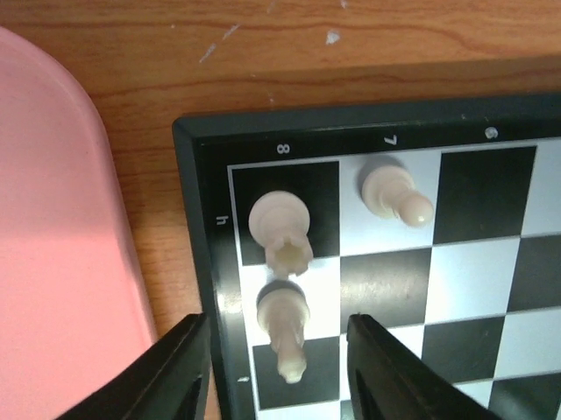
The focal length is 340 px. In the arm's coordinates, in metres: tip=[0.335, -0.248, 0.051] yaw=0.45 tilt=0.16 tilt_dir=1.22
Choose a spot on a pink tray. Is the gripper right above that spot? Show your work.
Pink tray: pixel (76, 318)
Where the gripper would land: (279, 335)
Gap right in the picture: about -0.071 m
Gap up in the picture: about -0.014 m (measured parallel to the ground, though from here the point appears above the landing spot)
Picture right, in the arm's axes = (cos(yaw), sin(yaw)) = (cos(0.45), sin(0.45)) = (0.900, 0.435)
Picture up, in the arm's axes = (-sin(yaw), cos(yaw)) = (-0.435, 0.900)
Move = gap right * picture right + gap up * picture up = -0.071 * (0.900, 0.435) + (-0.014) * (-0.435, 0.900) = (-0.058, -0.043) m
New position = tip + move = (0.335, -0.248) + (-0.058, -0.043) = (0.277, -0.291) m
Distance to move = sqrt((-0.058)^2 + (-0.043)^2) = 0.072 m
Lined up (within 0.02 m)? 0.072 >= 0.02, so no
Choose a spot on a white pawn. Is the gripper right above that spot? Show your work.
White pawn: pixel (390, 196)
Where the gripper would land: (279, 335)
Gap right in the picture: about 0.031 m
Gap up in the picture: about 0.037 m
Picture right, in the arm's axes = (cos(yaw), sin(yaw)) = (cos(0.45), sin(0.45)) = (0.900, 0.435)
Picture up, in the arm's axes = (-sin(yaw), cos(yaw)) = (-0.435, 0.900)
Move = gap right * picture right + gap up * picture up = 0.031 * (0.900, 0.435) + 0.037 * (-0.435, 0.900) = (0.012, 0.047) m
New position = tip + move = (0.335, -0.248) + (0.012, 0.047) = (0.347, -0.201) m
Distance to move = sqrt(0.012^2 + 0.047^2) = 0.049 m
Lined up (within 0.02 m)? 0.049 >= 0.02, so no
